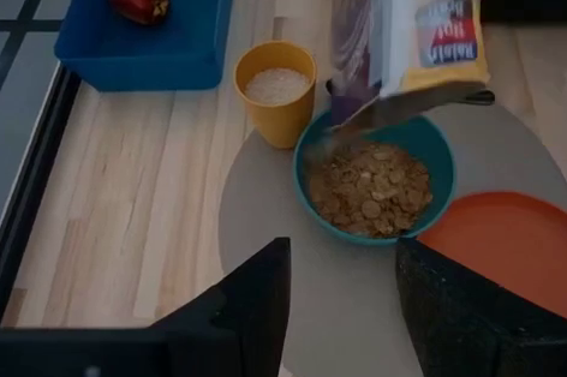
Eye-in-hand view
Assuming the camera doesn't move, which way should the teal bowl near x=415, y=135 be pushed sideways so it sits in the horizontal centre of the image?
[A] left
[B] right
[A] left
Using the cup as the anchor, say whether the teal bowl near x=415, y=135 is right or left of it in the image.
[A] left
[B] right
[B] right
